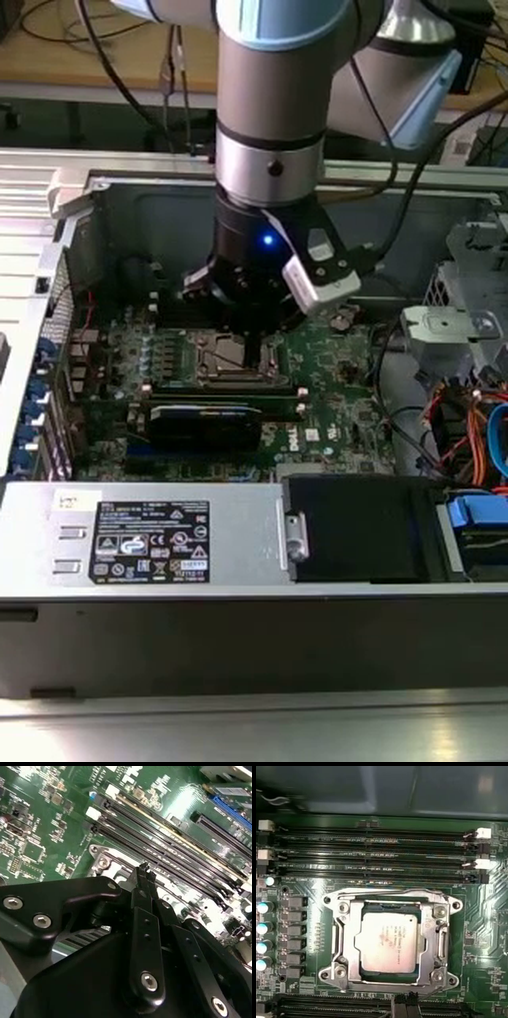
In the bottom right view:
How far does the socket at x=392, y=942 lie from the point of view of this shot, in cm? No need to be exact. 19 centimetres.
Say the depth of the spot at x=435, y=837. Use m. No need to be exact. 0.19 metres.
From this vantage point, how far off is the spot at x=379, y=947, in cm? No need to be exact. 19 centimetres.
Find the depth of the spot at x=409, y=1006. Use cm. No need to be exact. 13 centimetres.
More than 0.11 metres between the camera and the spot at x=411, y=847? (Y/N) Y.
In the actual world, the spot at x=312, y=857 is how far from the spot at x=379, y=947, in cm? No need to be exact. 8 centimetres.
